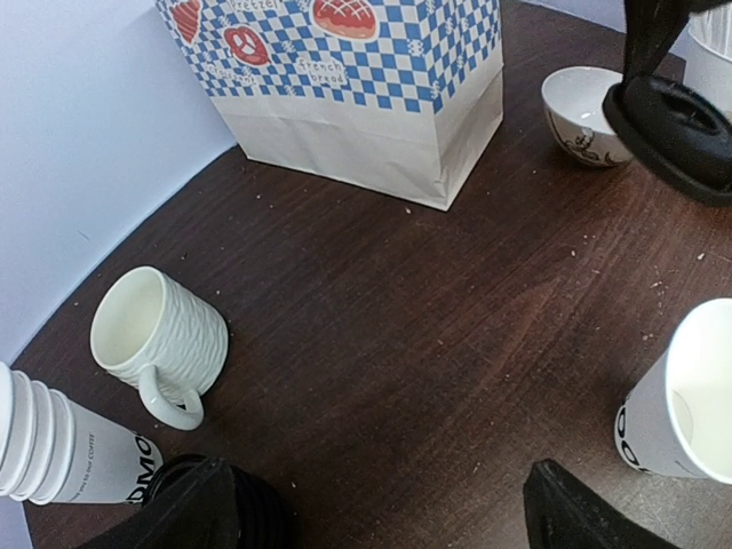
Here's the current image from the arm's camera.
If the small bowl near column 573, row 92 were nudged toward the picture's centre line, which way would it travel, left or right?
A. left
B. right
A
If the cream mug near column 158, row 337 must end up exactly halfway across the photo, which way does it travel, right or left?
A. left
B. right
B
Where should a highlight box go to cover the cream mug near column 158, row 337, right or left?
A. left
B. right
A
